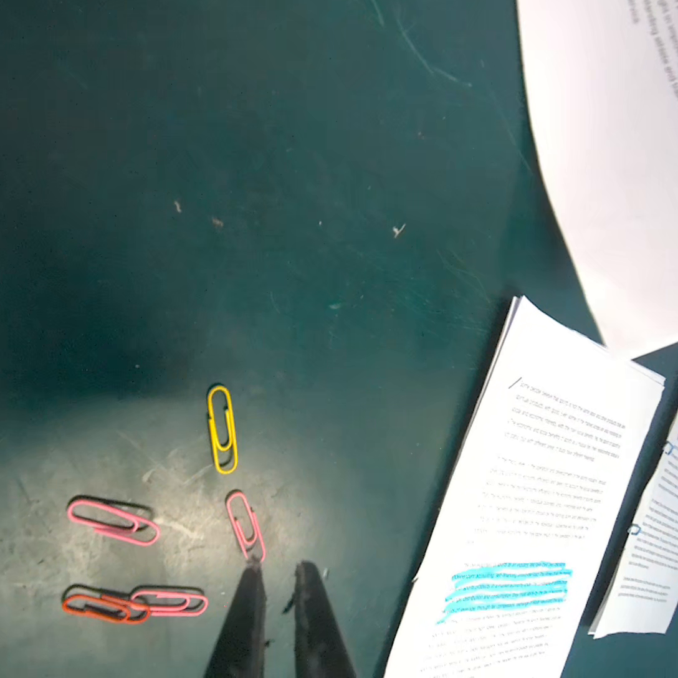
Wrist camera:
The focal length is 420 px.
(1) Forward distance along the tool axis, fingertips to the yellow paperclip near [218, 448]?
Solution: approx. 1.9in
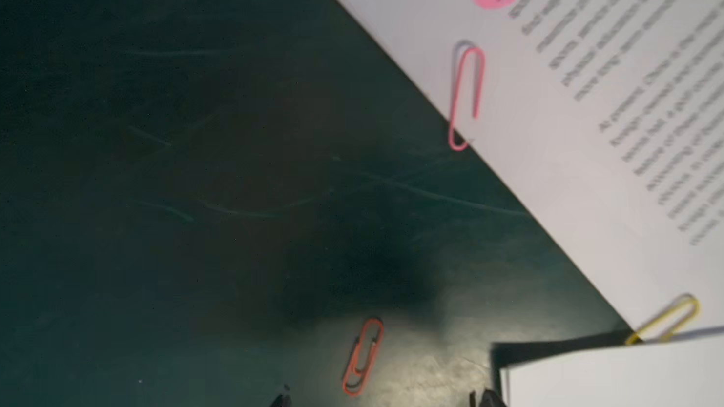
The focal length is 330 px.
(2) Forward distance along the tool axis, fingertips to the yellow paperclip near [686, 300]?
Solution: approx. 1.2in
